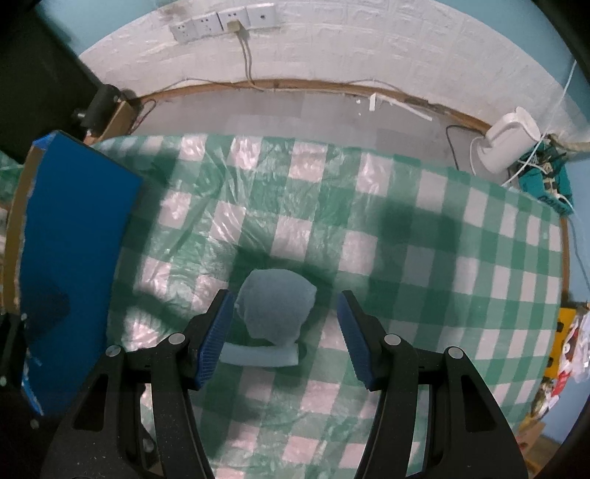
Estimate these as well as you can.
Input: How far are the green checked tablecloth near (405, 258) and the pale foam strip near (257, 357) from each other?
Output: roughly 6.0 in
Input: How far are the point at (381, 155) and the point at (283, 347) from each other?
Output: roughly 7.2 in
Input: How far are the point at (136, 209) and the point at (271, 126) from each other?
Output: roughly 21.8 in
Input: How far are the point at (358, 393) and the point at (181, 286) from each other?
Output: roughly 7.5 in
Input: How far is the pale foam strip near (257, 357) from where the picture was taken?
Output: Estimated at 6.7 in.
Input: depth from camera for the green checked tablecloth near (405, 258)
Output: 7.1 in from the camera.
